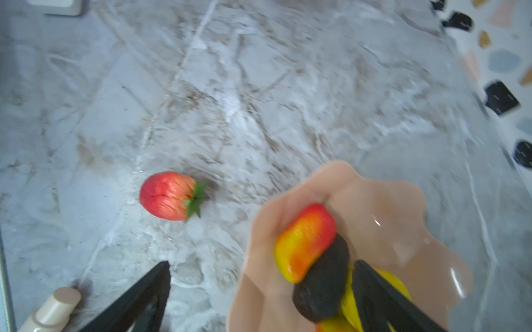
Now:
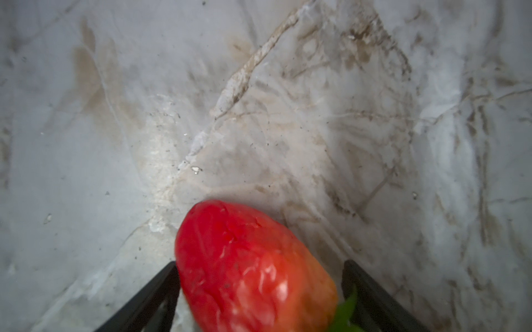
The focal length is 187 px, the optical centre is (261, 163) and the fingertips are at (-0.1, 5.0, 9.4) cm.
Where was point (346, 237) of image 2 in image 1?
[215, 173]
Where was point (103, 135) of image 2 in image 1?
[97, 173]
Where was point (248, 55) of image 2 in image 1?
[149, 120]
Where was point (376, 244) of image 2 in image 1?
[229, 171]
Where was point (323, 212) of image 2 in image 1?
[201, 167]
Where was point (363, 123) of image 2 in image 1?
[205, 127]
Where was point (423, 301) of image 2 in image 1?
[259, 185]
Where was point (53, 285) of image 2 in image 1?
[90, 246]
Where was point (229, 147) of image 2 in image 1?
[153, 157]
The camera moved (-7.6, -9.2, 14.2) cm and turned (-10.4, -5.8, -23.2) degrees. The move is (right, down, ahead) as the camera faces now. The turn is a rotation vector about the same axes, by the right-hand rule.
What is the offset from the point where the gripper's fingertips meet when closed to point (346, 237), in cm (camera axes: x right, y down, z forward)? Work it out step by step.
In image 1: (215, 173)
Lens distortion: small
Without the rotation = (215, 173) rotated by (10.4, 5.8, 23.2) degrees = (240, 125)
Shift in y = 125 - 237 = -112 px
Pixels from centre = 125 - 163 = -38 px
Depth = (focal length * move down - pixels from centre * move ahead) / shift = (187 * (-9.2) - (-38) * 14.2) / (-112) = (-1720.4 - (-539.6)) / (-112) = -1180.8 / (-112) = 10.5 cm
Right of the camera ~ 4.8 cm
Down from the camera ~ 3.9 cm
Offset = (right, down, depth) - fingertips = (4.8, 3.9, 10.5) - (-0.1, 5.0, 9.4) = (4.9, -1.1, 1.1) cm
Is that point where the fingertips would close? maybe
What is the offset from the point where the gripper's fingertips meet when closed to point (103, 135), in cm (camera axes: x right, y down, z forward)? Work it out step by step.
In image 1: (97, 173)
Lens distortion: small
Without the rotation = (97, 173) rotated by (10.4, 5.8, 23.2) degrees = (138, 81)
Shift in y = 81 - 135 = -54 px
Pixels from centre = 81 - 163 = -82 px
Depth = (focal length * move down - pixels from centre * move ahead) / shift = (187 * (-9.2) - (-82) * 14.2) / (-54) = (-1720.4 - (-1164.4)) / (-54) = -556 / (-54) = 10.3 cm
Right of the camera = (x - centre x) * depth / focal length = (103 - 261) * 10.3 / 187 = -8.7 cm
Down from the camera = (y - centre y) * depth / focal length = (135 - 163) * 10.3 / 187 = -1.5 cm
Offset = (right, down, depth) - fingertips = (-8.7, -1.5, 10.3) - (-0.1, 5.0, 9.4) = (-8.6, -6.5, 0.9) cm
Is that point where the fingertips would close? no
